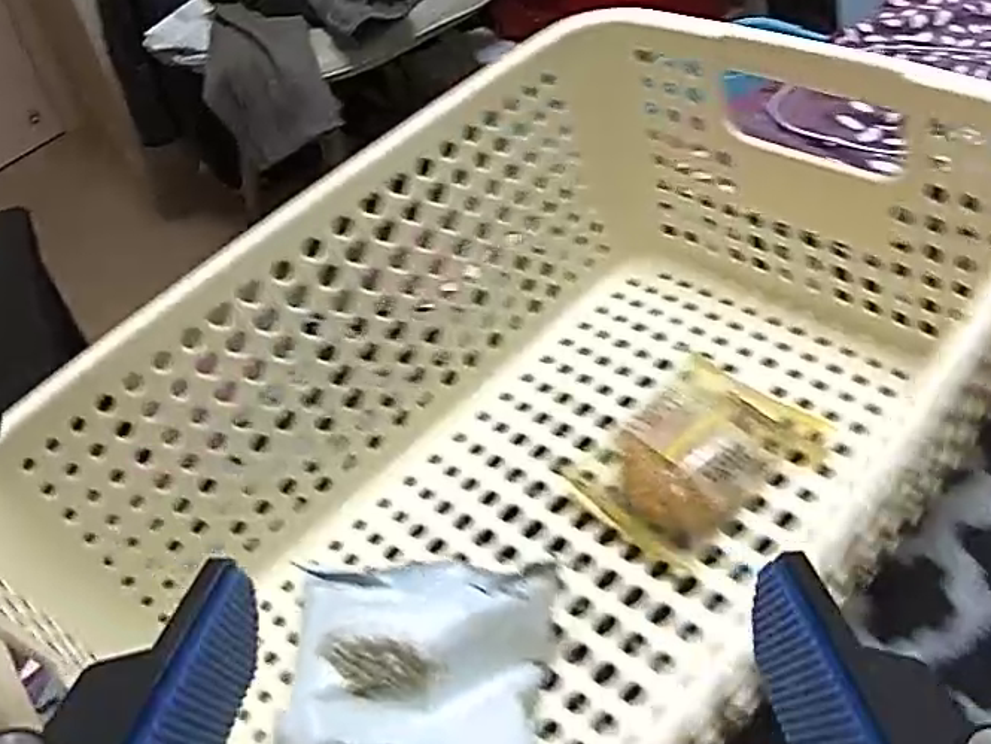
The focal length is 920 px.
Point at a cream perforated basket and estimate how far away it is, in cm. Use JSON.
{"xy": [380, 380], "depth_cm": 31.4}
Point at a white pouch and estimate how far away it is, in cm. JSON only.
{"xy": [406, 731], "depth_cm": 21.3}
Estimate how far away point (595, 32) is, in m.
0.321
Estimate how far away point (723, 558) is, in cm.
26.3
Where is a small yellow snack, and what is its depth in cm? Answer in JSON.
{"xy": [696, 455], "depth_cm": 26.1}
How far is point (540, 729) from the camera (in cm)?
23.6
